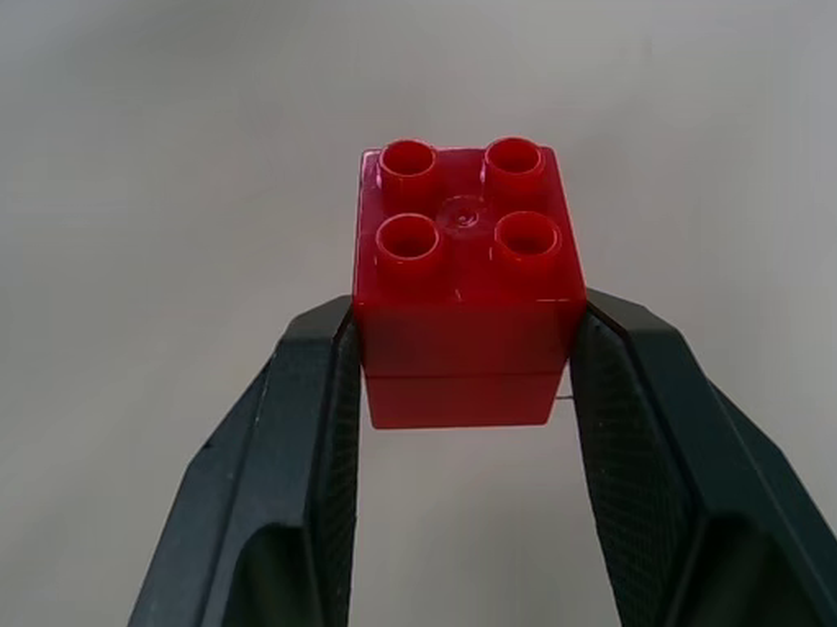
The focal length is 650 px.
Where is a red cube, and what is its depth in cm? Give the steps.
Location: (467, 279)
Edge pixels: (354, 285), (582, 281)
Apparent size = sqrt((582 - 354)^2 + (285 - 281)^2) = 228 px
Actual size: about 3.1 cm
Depth = focal length * actual size / apparent size = 650 * 3.1 / 228 = 8.8 cm
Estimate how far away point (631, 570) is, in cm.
7.1
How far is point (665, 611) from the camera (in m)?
0.064
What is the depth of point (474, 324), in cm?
8.9
